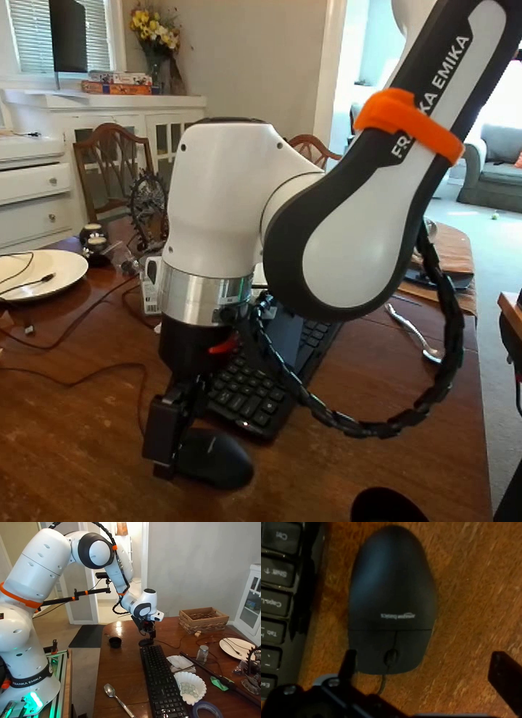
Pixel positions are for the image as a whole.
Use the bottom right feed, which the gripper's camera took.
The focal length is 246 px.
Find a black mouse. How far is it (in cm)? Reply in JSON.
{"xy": [392, 588], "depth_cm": 14.9}
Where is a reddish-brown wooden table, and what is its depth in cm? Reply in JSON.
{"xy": [495, 588], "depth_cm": 19.4}
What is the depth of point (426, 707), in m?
0.236
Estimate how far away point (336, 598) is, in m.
0.176
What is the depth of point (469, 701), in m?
0.243
